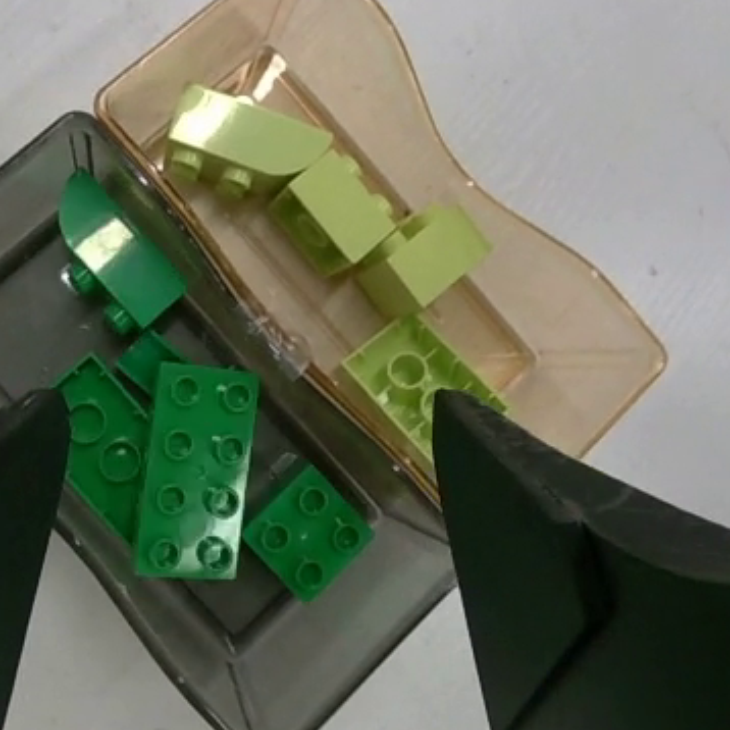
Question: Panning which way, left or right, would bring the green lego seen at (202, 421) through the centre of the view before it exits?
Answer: left

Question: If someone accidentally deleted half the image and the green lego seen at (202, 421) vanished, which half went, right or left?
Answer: left

